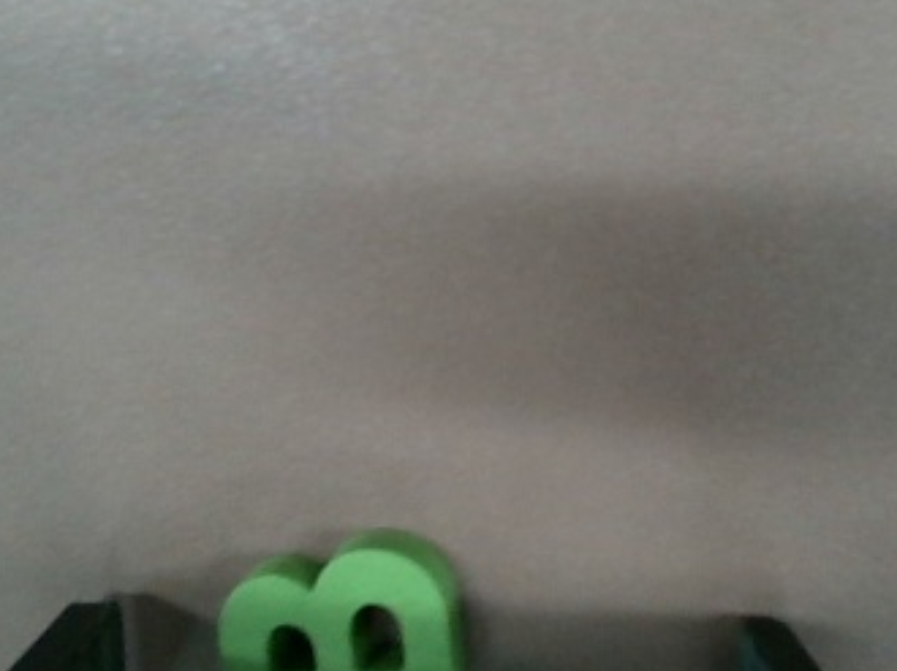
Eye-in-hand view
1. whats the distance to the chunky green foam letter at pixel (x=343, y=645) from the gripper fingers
1.2 inches
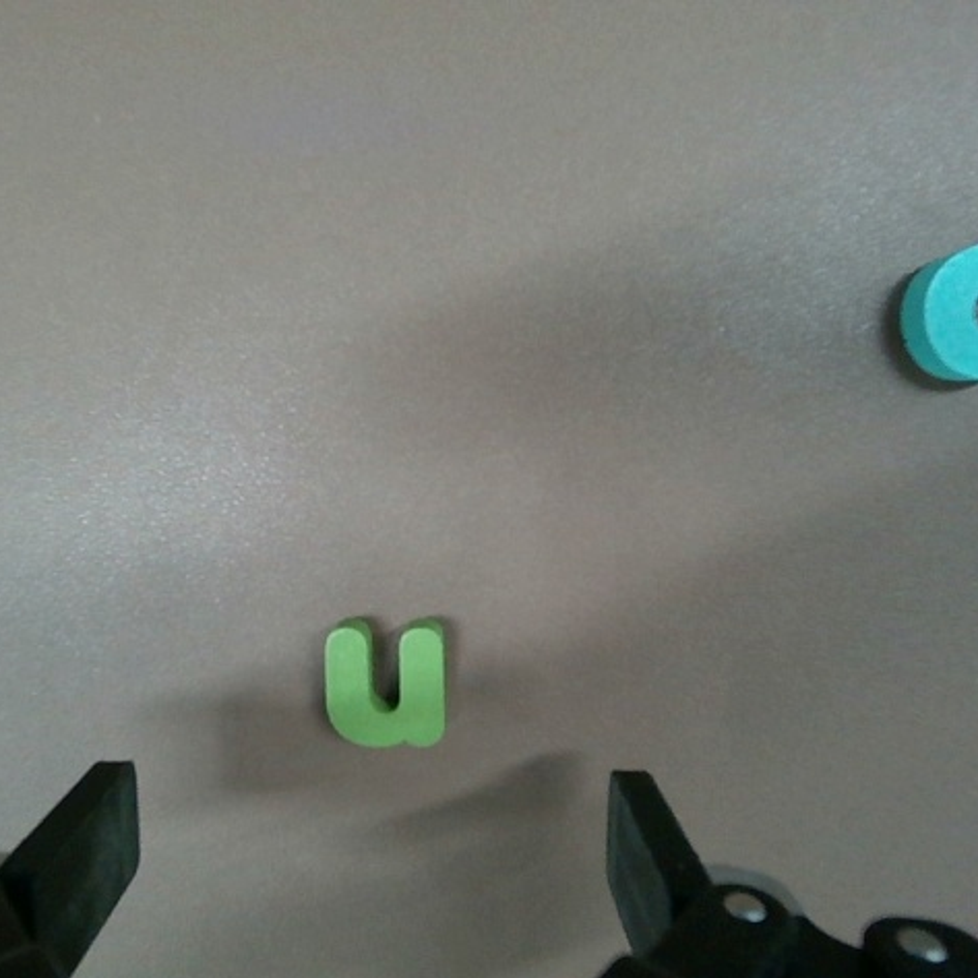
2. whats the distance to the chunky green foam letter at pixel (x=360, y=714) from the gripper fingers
0.9 inches
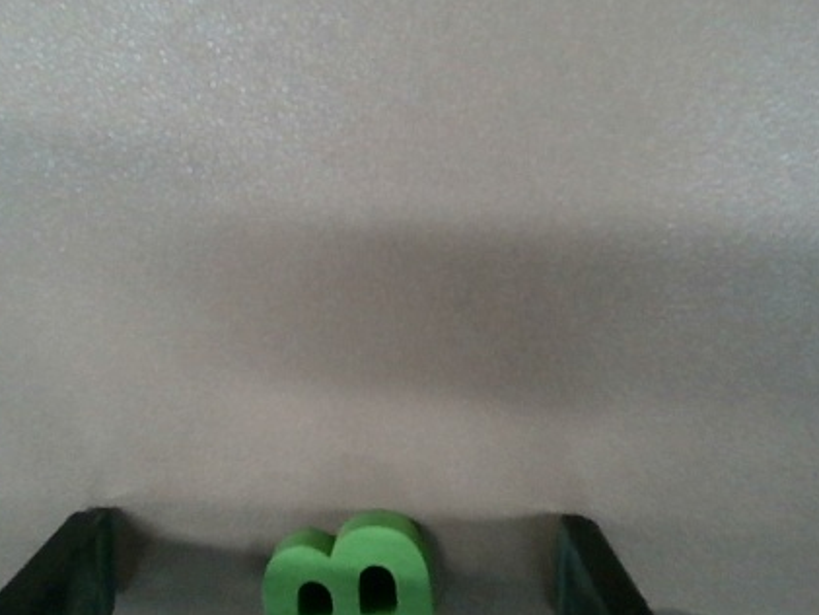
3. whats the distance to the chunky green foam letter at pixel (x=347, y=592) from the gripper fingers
1.1 inches
